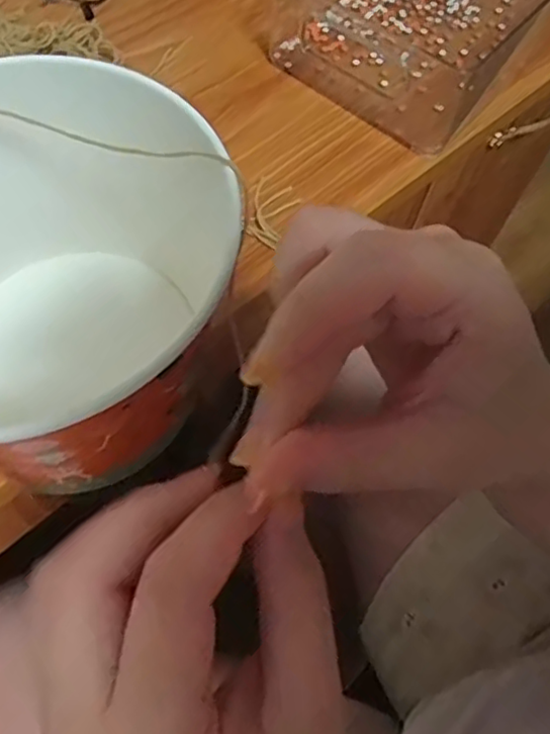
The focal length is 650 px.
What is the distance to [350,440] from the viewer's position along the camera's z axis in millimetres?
190

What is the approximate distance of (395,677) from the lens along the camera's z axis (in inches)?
21.38

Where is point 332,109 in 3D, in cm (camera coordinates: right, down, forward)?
(3.9, -18.3, 42.5)

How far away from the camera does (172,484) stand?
0.194 m

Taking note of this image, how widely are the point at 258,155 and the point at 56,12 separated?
0.196m

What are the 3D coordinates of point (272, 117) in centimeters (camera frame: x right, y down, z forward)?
(-0.3, -18.3, 43.9)

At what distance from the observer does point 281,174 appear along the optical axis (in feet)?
1.447

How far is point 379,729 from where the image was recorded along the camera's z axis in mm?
542

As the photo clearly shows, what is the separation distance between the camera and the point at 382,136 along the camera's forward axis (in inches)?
16.31

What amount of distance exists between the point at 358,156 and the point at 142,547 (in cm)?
31.8

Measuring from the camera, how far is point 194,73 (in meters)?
0.434

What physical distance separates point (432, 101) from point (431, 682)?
41.5cm

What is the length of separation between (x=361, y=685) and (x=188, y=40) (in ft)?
1.692

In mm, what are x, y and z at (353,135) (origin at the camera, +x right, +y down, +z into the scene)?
(53, -162, 423)

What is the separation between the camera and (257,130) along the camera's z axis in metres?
0.440

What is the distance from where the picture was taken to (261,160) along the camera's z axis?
0.442 m
